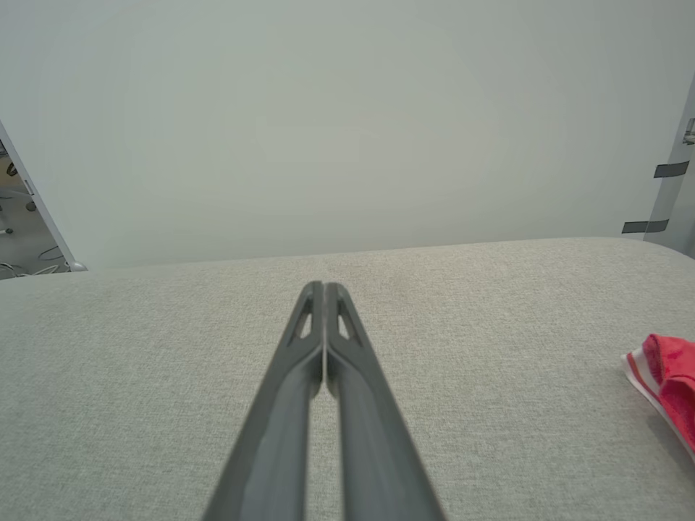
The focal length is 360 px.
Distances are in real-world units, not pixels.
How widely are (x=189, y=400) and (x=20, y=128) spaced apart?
764mm

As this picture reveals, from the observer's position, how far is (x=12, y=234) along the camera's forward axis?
1.885 m

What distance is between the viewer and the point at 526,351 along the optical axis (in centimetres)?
28.8

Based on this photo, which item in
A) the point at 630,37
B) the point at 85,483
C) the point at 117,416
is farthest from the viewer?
the point at 630,37

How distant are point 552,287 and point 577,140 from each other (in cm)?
31.5

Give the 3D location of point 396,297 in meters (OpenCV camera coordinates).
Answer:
(0.048, 0.037, 0.363)

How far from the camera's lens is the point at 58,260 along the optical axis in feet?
4.797

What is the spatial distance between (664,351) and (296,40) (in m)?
0.552

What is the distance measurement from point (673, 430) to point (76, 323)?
0.520 m

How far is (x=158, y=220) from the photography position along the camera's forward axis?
28.12 inches

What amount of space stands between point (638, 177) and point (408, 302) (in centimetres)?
47.4

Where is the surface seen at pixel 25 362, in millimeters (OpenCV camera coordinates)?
(-318, 101, 316)

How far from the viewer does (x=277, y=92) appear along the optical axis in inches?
22.07

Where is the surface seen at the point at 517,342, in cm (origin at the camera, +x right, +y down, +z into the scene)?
(13.5, 6.6, 29.7)

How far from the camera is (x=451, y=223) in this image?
0.641 metres

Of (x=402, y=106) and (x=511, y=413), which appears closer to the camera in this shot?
(x=511, y=413)

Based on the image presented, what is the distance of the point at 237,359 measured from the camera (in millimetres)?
296

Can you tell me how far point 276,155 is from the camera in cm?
61.3

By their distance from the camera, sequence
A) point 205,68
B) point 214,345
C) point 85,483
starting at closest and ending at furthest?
1. point 85,483
2. point 214,345
3. point 205,68

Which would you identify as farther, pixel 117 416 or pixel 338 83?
pixel 338 83

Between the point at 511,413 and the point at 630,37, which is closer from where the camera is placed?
the point at 511,413

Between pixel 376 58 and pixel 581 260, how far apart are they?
0.382m

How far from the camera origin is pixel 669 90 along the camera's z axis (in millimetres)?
508
